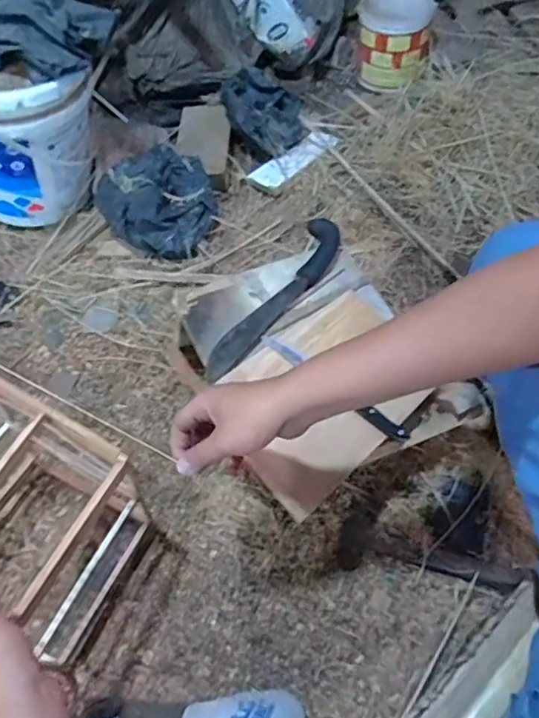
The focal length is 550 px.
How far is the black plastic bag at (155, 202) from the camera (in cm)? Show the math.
Endpoints: (94, 203), (217, 204)
Actual size: about 25.8 cm
Size in the image = sqrt((217 - 94)^2 + (204 - 203)^2) = 123 px
Depth = focal length * actual size / size in the image = 550 * 25.8 / 123 = 115.4 cm
